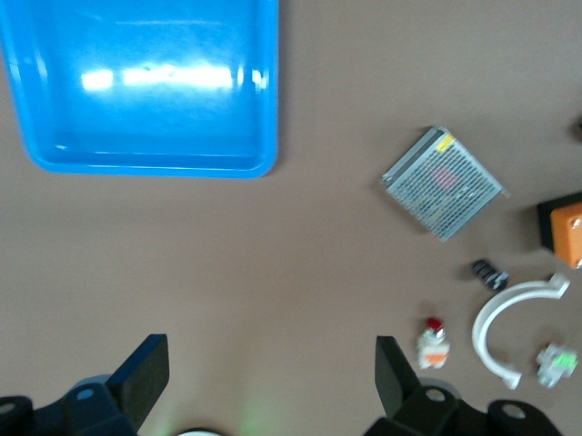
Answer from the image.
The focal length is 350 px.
how far from the blue tray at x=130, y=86 are the gripper tips right now
A rough figure will do. Answer in a sentence.
The blue tray sits 43 centimetres from the gripper's fingertips.
How far laterally do the gripper fingers have to travel to be aligned with the capacitor at x=496, y=279? A rough figure will do. Answer in a sentence.
The left/right displacement of the capacitor at x=496, y=279 relative to the tool tip is 28 centimetres to the right.
how far do I still have to push forward to be even with the capacitor at x=496, y=279
A rough figure will do. Answer in a sentence.
Projected onto the approach axis, the distance from the fingertips to the capacitor at x=496, y=279 comes to 31 centimetres.
